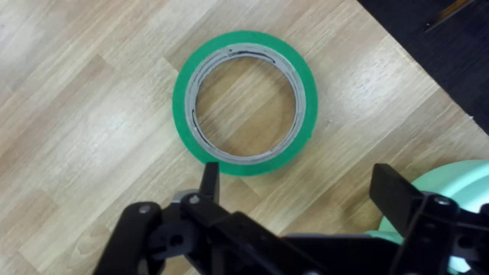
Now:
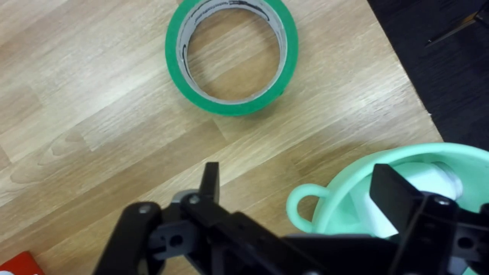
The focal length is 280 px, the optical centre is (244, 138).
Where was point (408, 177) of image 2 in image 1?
[475, 198]
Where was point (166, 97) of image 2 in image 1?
[185, 166]
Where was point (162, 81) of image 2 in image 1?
[177, 151]
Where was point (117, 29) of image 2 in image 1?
[118, 109]
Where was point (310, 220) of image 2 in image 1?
hidden
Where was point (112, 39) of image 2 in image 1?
[115, 120]
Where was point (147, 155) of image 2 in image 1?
hidden
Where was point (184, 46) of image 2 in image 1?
[192, 110]
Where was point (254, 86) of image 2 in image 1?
[275, 133]
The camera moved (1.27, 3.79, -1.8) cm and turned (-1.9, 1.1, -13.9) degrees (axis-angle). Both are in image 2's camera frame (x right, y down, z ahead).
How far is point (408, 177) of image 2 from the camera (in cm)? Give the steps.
Same point in image 1: (475, 198)
Lens distortion: small
Without the rotation = (475, 198) rotated by (1.9, -1.1, 13.9) degrees = (445, 239)
Parallax in y = 239 - 177 = 62 px
Pixels from centre = 239 - 138 = 101 px
Depth = (focal length * move down - pixels from centre * move ahead) / parallax = (280 * 3.79 - 101 * (-1.8)) / 62 = (1061.2 - (-181.8)) / 62 = 1243 / 62 = 20.0 cm
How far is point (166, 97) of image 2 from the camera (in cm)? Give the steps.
Same point in image 1: (185, 166)
Lens distortion: small
Without the rotation = (185, 166) rotated by (1.9, -1.1, 13.9) degrees = (176, 141)
Parallax in y = 141 - 97 = 44 px
Pixels from centre = 141 - 138 = 3 px
Depth = (focal length * move down - pixels from centre * move ahead) / parallax = (280 * 3.79 - 3 * (-1.8)) / 44 = (1061.2 - (-5.4)) / 44 = 1066.6 / 44 = 24.2 cm
